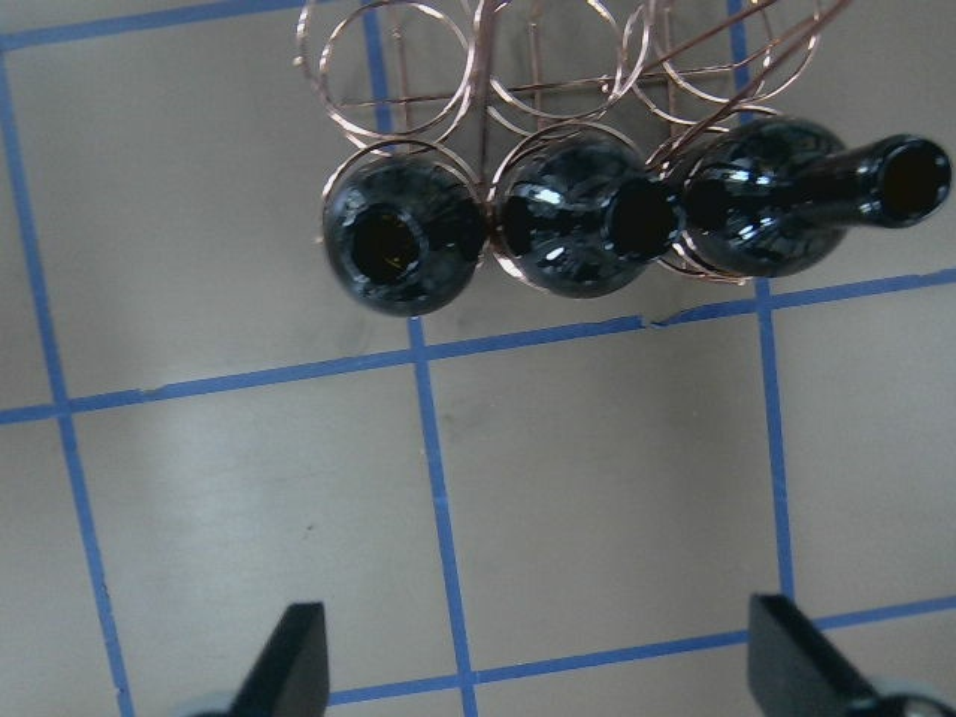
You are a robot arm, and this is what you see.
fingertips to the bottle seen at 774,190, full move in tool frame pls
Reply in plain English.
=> About 10.7 cm to the right, 11.2 cm up and 13.7 cm forward.
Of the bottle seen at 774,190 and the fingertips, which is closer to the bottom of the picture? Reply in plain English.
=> The fingertips are nearer the bottom of the picture than the bottle seen at 774,190.
